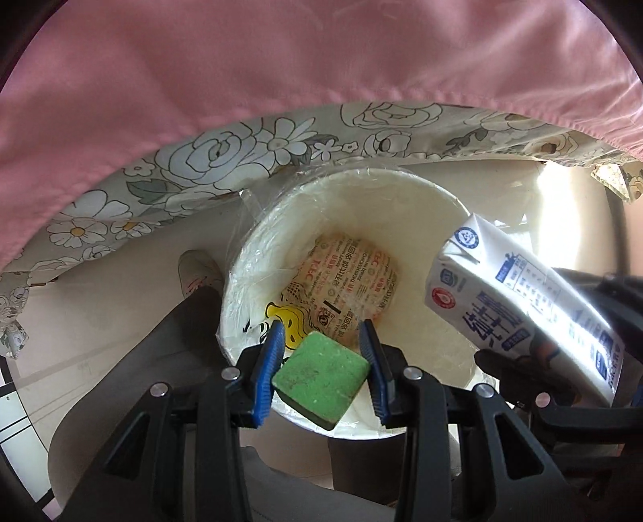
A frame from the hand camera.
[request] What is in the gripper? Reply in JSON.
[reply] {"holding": "green block"}
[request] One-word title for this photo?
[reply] Disposal
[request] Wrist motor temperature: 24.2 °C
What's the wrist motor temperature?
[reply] 24.2 °C
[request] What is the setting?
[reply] It's an indoor floor with light tiles, beside pink and floral fabric.
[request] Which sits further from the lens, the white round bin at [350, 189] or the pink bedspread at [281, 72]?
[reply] white round bin
